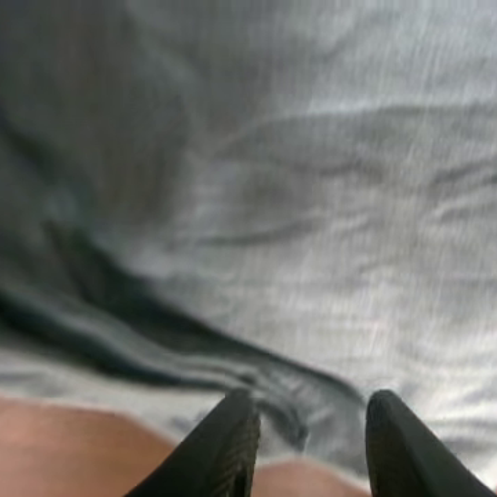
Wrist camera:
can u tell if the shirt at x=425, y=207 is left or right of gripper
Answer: Right.
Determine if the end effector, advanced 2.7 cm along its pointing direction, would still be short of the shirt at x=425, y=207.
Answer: Yep.
